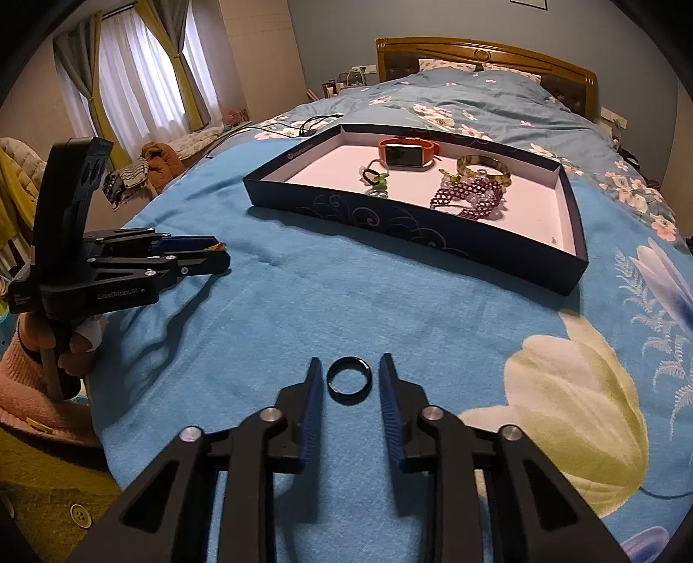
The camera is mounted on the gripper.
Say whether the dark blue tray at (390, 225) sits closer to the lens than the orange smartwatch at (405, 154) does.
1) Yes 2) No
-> 1
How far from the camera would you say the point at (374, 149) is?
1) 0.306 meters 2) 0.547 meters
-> 1
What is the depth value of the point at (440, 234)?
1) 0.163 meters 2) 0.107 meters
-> 1
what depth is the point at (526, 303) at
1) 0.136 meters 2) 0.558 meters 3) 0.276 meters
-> 1
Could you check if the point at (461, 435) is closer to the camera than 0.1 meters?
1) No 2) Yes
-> 2
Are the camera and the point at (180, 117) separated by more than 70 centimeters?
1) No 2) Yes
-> 2
